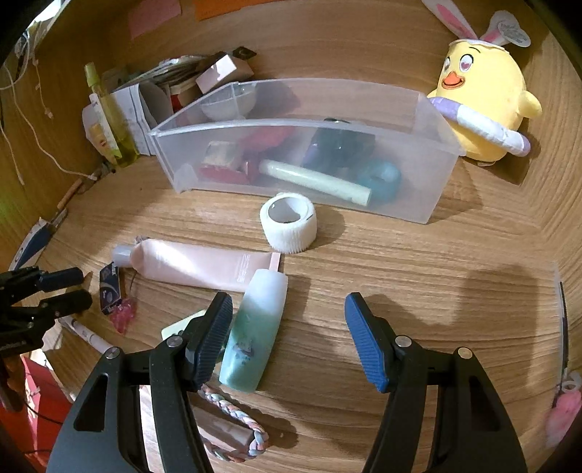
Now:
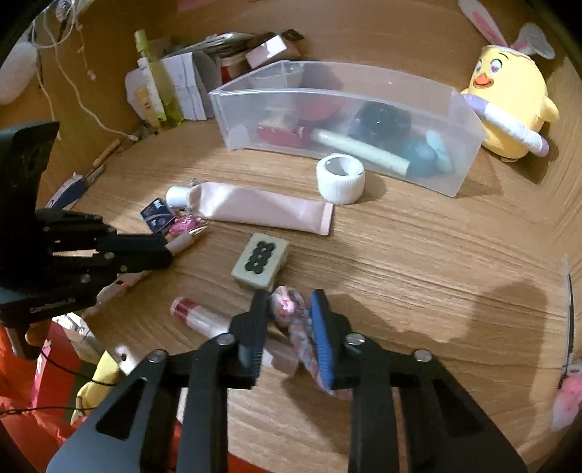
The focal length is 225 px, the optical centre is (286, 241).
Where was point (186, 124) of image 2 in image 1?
[142, 160]
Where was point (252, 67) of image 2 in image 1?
[202, 92]
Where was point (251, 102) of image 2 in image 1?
[188, 141]
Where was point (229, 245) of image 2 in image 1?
[174, 310]
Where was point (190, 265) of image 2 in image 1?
[138, 331]
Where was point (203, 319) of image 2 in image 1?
hidden
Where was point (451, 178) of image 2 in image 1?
[422, 202]
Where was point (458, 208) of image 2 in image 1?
[432, 236]
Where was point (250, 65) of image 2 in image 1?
[201, 90]
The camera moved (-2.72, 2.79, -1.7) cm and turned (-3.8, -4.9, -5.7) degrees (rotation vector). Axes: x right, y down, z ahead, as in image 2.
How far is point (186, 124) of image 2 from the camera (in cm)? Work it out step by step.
In image 1: (142, 160)
Lens distortion: too large to triangulate
Estimated depth ≈ 33.8 cm
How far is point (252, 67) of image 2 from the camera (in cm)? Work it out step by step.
In image 1: (202, 92)
Lens distortion: too large to triangulate
Estimated depth ≈ 29.6 cm
